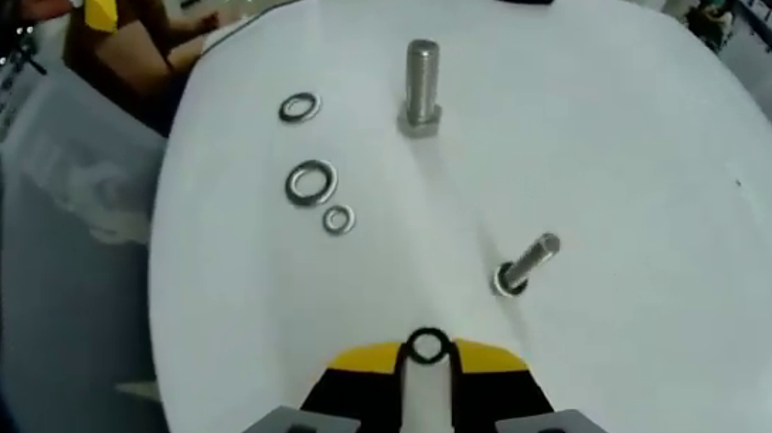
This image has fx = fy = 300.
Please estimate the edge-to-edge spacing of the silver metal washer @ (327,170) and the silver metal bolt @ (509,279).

108mm

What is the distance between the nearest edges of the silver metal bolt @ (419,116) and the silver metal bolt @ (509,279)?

101mm

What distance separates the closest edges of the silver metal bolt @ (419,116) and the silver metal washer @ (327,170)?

56mm

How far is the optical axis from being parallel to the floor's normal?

28 deg

